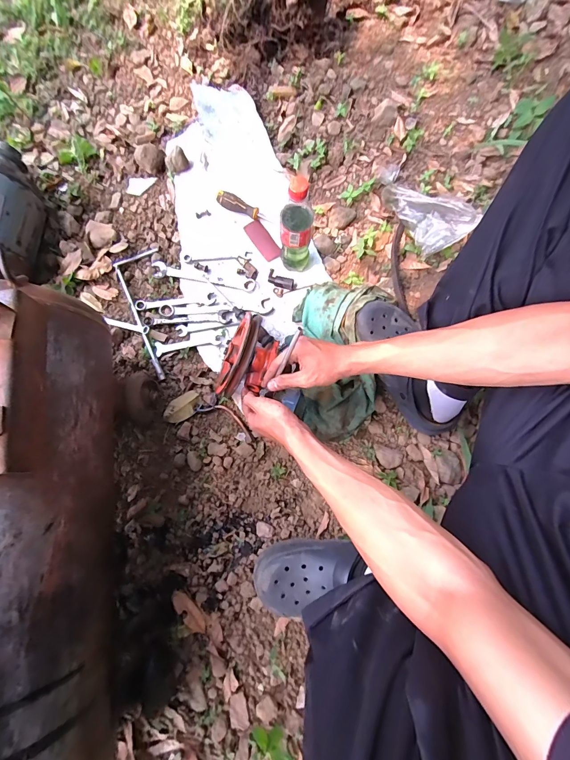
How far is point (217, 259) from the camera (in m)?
0.707
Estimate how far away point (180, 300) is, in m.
0.689
